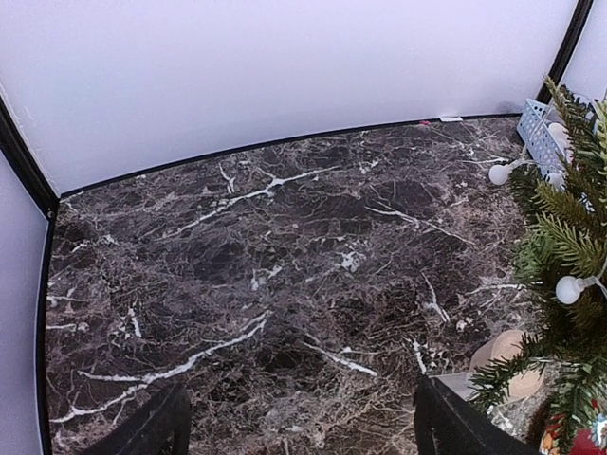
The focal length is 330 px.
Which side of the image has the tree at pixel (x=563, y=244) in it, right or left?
Right
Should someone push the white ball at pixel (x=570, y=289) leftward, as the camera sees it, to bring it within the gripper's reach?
Yes
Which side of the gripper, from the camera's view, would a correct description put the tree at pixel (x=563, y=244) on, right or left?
Right
